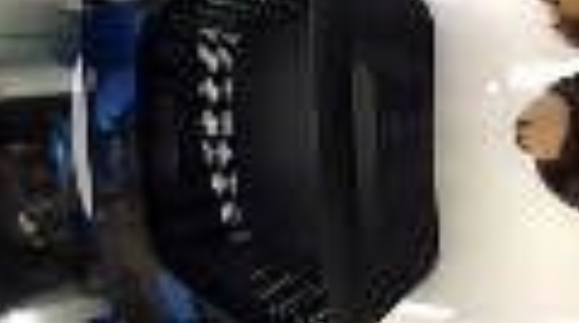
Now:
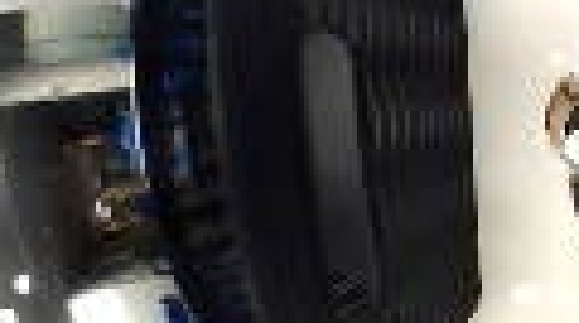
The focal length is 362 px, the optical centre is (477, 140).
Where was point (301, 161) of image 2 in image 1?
[350, 139]
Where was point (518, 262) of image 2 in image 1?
[474, 234]
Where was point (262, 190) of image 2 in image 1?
[333, 152]
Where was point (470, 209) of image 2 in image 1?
[431, 193]
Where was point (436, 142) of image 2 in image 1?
[415, 140]
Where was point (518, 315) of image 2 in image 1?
[467, 270]
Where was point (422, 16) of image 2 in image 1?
[410, 57]
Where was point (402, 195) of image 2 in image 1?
[396, 171]
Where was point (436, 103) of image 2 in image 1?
[416, 114]
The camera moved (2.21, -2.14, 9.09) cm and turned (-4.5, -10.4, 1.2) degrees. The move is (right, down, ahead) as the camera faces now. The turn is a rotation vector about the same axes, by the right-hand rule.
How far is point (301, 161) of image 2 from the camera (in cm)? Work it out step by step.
Same point in image 1: (350, 139)
Lens distortion: too large to triangulate
Estimated depth ≈ 10.8 cm
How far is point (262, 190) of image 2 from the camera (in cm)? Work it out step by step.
Same point in image 1: (333, 152)
Lens distortion: too large to triangulate
Estimated depth ≈ 9.5 cm
